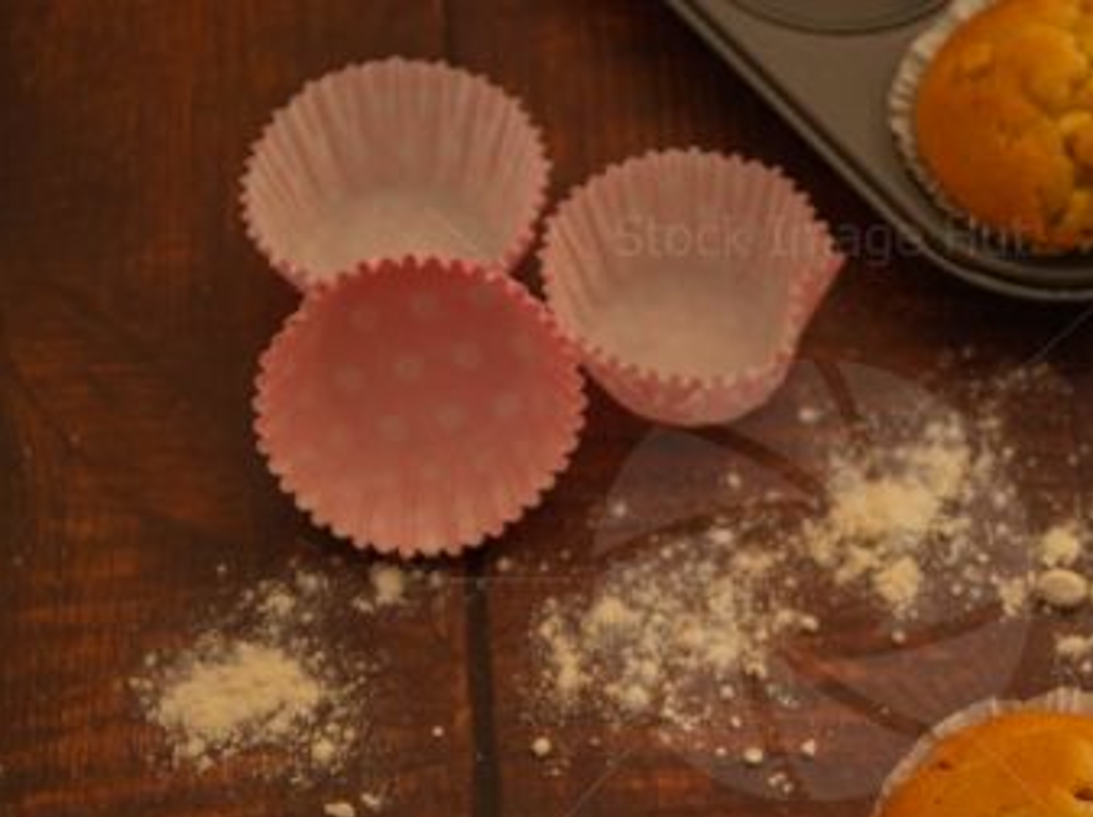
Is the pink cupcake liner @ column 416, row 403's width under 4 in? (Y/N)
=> Y
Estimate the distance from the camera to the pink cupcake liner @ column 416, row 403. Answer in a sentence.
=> The depth at the pink cupcake liner @ column 416, row 403 is 24.5 in.
